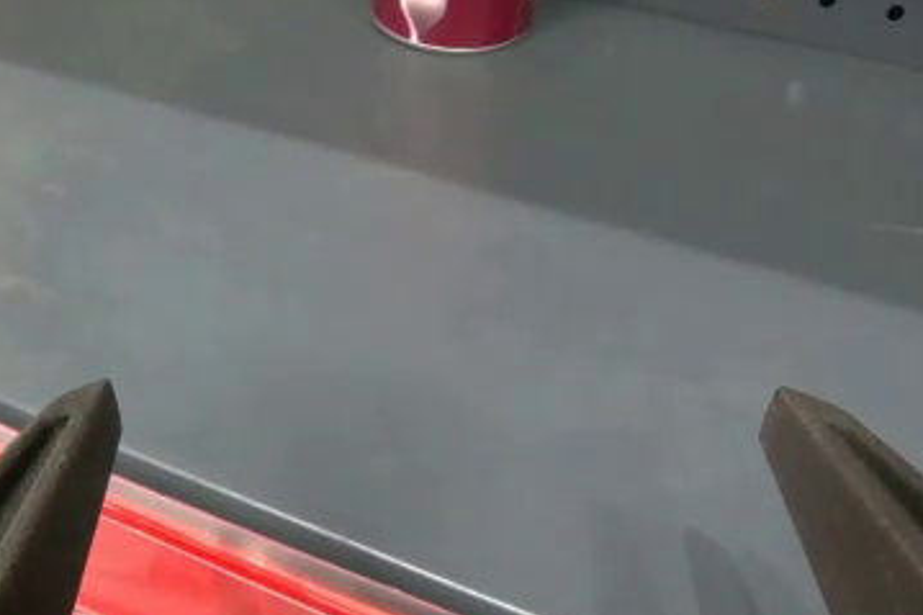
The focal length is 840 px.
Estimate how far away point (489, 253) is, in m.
0.234
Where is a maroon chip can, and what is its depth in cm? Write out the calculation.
Position in the image: (446, 21)
Opposite edges: (374, 12), (530, 12)
Apparent size = 530 − 374 = 156 px
True size ≈ 6.3 cm
Distance = focal length × true size ÷ apparent size = 840 × 6.3 ÷ 156 = 33.9 cm
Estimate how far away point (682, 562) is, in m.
0.172
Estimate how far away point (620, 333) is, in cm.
21.4
